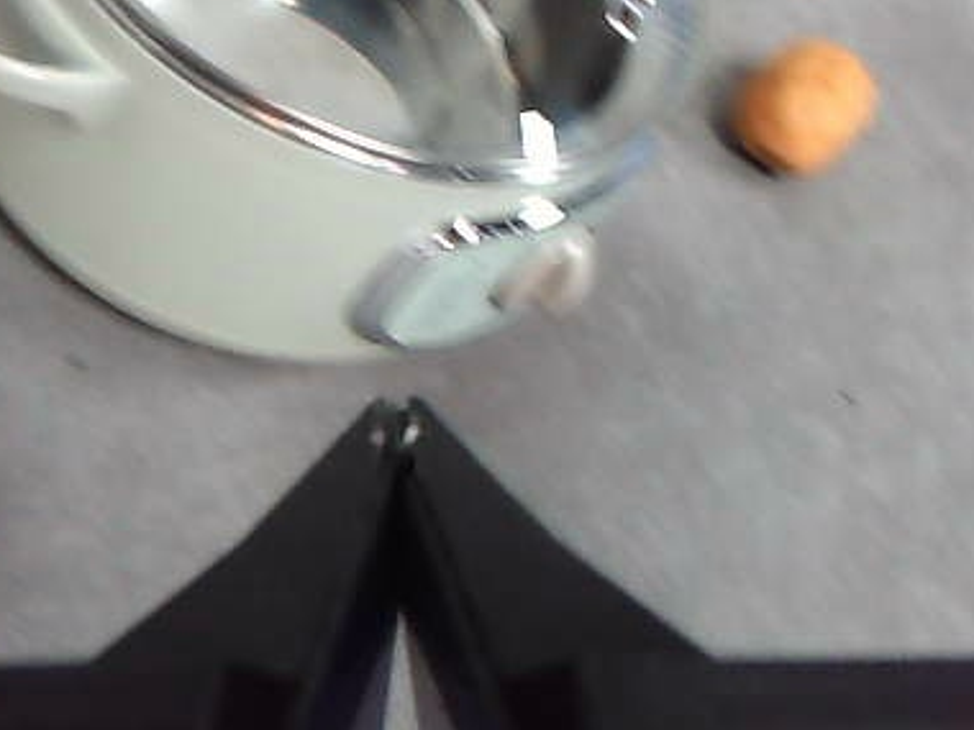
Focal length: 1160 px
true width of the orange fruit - 7.1 centimeters
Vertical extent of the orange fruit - 5.4 centimeters
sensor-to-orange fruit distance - 58.0 centimeters
